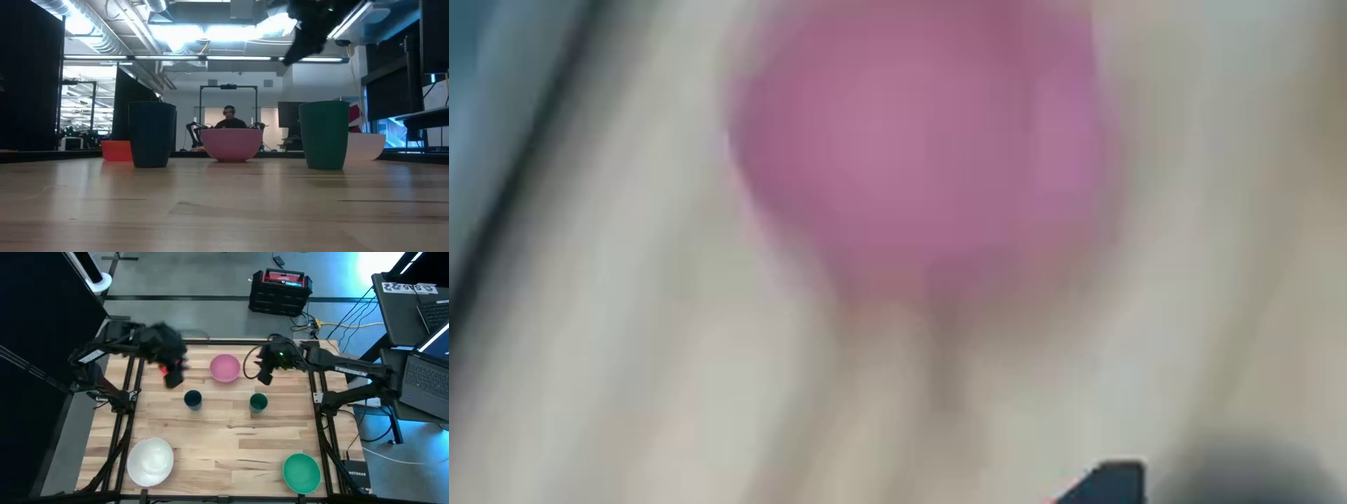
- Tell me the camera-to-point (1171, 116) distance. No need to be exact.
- 50 centimeters.
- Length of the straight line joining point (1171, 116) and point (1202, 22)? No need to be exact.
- 5 centimeters.
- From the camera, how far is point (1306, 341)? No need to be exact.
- 46 centimeters.
